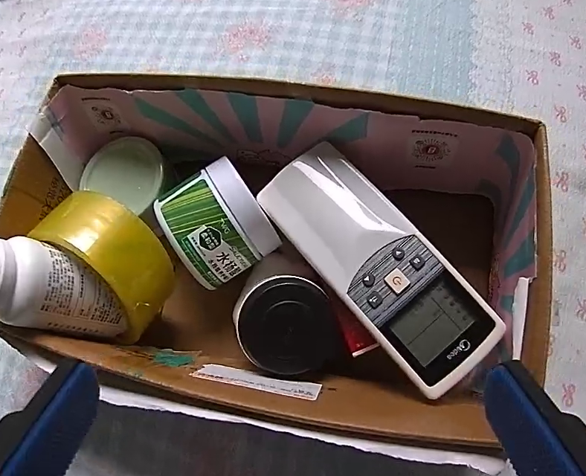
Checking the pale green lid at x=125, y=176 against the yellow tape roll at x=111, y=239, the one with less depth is the yellow tape roll.
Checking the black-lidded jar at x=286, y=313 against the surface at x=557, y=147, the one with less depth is the black-lidded jar at x=286, y=313.
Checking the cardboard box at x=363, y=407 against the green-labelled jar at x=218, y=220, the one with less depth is the cardboard box.
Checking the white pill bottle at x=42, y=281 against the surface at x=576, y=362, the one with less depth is the white pill bottle at x=42, y=281.
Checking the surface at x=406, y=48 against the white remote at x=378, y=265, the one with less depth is the white remote at x=378, y=265.
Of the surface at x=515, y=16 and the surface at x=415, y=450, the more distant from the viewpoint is the surface at x=515, y=16.
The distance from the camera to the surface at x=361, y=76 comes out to 349 millimetres.
